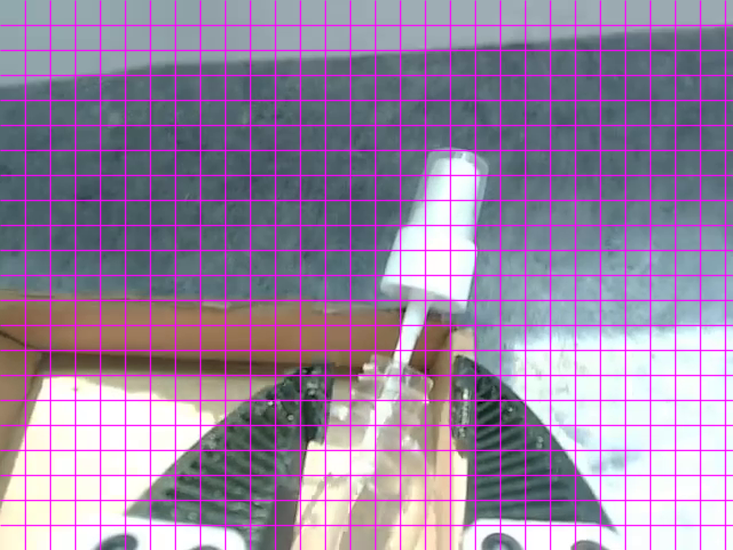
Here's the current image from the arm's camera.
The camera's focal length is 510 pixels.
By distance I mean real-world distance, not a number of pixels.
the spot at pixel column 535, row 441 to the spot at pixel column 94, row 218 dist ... 19.1 cm
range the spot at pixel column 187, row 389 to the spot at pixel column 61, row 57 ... 17.0 cm
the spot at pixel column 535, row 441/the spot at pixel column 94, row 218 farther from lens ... the spot at pixel column 94, row 218
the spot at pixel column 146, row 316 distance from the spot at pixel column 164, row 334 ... 1.1 cm
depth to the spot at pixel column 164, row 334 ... 16.5 cm
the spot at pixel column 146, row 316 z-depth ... 15.6 cm
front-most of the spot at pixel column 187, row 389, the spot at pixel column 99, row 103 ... the spot at pixel column 187, row 389
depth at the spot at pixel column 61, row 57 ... 23.5 cm
